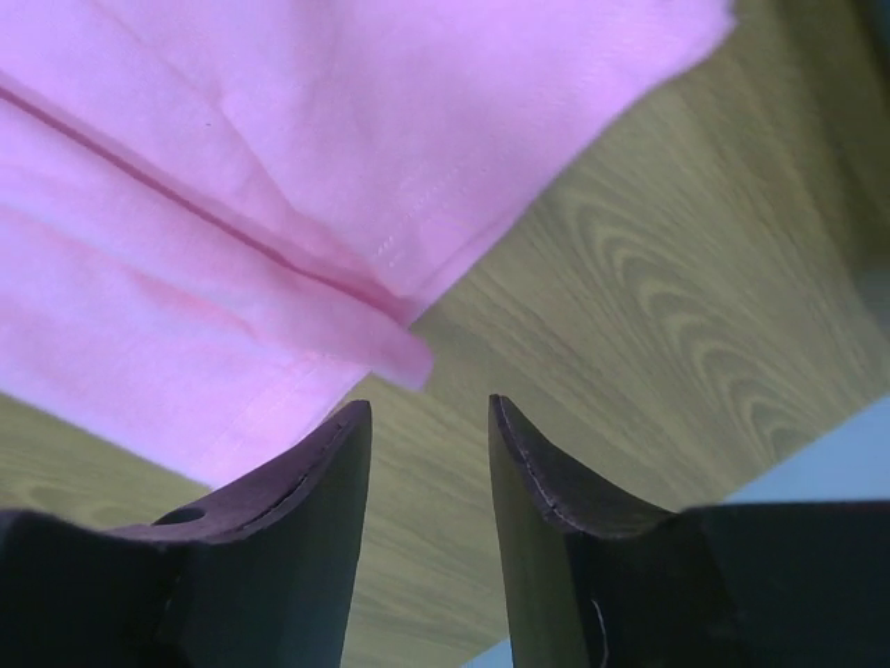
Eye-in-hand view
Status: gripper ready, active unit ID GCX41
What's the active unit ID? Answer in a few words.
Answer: GCX41
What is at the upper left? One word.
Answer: Cloth
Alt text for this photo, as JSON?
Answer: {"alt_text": "Two dark gripper fingers near a folded pink cloth on a wood-grain surface"}
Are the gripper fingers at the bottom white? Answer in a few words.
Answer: No, they're dark.
Right or left: which way to slide the gripper toward the pink hem seen at [280, 209]?
Answer: left
